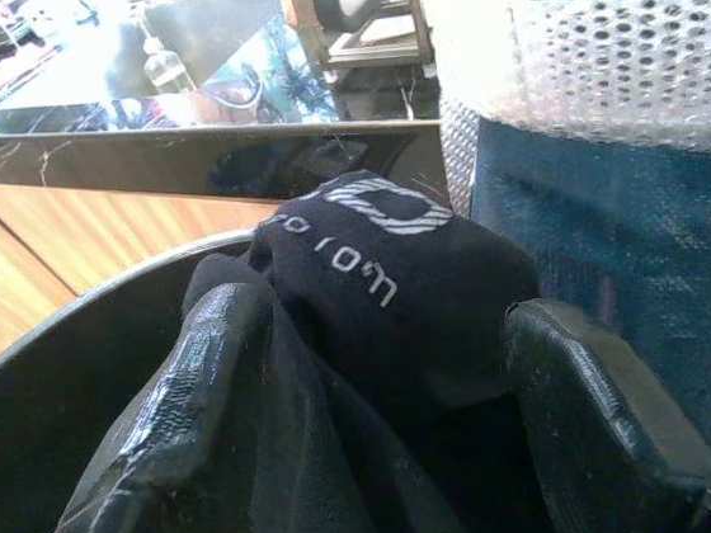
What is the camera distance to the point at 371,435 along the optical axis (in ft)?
0.36

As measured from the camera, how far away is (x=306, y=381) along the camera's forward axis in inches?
4.54

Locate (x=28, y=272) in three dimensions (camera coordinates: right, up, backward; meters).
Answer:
(-0.795, -0.014, -1.232)

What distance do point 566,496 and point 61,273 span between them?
54.43 inches

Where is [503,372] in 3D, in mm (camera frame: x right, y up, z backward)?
(33, -23, -115)

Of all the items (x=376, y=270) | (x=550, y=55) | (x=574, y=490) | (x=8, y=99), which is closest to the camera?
(x=574, y=490)

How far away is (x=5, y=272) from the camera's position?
1.19 meters

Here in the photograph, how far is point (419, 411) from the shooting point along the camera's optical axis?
12.8 centimetres

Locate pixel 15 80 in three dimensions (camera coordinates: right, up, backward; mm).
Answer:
(-680, 373, -1008)

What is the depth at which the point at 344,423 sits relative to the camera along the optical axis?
11.2 centimetres

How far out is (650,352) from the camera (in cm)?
28.8

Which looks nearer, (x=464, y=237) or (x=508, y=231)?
(x=464, y=237)

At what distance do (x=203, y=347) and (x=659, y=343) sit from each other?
0.28m

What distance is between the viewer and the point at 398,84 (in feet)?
1.56

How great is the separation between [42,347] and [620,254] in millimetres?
275

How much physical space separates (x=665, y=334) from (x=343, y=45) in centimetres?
40.1

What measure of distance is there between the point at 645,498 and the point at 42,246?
1.33m

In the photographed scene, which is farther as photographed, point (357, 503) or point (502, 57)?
point (502, 57)

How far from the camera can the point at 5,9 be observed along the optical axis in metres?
1.17

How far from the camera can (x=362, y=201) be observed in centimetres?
15.8

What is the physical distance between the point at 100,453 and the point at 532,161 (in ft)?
0.86

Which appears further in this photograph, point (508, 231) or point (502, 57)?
point (508, 231)

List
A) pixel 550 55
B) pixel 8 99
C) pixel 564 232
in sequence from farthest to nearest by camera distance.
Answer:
1. pixel 8 99
2. pixel 564 232
3. pixel 550 55
